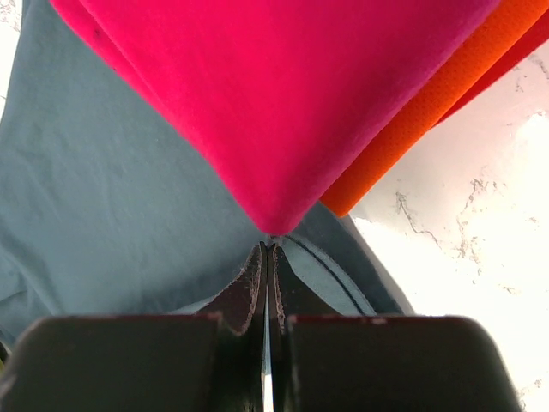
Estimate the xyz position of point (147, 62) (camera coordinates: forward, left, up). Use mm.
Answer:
(105, 40, 46)

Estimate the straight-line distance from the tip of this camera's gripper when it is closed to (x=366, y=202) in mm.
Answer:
55

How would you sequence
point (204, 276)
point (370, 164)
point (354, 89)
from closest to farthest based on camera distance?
point (354, 89) → point (370, 164) → point (204, 276)

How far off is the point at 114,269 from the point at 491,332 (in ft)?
0.947

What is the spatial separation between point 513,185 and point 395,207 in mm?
46

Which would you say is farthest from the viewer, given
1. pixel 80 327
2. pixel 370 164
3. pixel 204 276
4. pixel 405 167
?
pixel 204 276

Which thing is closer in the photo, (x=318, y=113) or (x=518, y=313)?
(x=318, y=113)

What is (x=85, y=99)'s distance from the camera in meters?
0.251

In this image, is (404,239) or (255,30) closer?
(255,30)

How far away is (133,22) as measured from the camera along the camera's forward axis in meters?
0.103

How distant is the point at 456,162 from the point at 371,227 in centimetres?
4.9

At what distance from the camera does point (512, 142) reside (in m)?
0.126

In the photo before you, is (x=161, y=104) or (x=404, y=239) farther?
(x=404, y=239)

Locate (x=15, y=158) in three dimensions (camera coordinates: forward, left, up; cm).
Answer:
(33.9, 26.4, 5.0)

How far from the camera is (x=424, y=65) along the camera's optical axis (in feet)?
0.209

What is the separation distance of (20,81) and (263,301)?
1.073 ft

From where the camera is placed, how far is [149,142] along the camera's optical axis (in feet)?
0.753

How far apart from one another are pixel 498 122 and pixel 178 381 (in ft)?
0.471

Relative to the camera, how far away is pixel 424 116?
0.281 feet

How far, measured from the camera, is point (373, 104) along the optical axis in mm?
71

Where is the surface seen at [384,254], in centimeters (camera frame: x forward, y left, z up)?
(16.7, -5.6, -2.4)

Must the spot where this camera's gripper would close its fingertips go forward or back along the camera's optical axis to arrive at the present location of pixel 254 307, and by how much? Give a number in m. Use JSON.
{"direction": "back", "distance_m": 0.067}

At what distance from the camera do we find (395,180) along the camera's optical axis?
0.154 m

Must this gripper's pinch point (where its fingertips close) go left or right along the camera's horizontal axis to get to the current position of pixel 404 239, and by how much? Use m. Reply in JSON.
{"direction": "right", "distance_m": 0.065}

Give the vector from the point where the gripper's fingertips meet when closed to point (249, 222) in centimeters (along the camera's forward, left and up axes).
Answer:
(5.7, 1.3, 1.1)

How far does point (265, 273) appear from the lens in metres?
0.111

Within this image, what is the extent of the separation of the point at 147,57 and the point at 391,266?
14.0 centimetres
